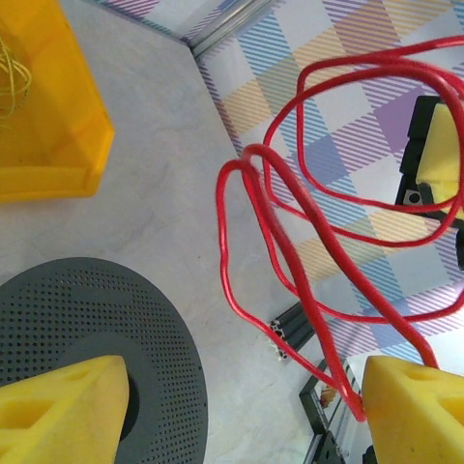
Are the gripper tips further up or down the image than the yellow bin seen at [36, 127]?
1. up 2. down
2
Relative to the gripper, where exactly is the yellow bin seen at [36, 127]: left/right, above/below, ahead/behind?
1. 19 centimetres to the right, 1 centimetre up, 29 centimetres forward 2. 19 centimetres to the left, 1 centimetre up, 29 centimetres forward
2
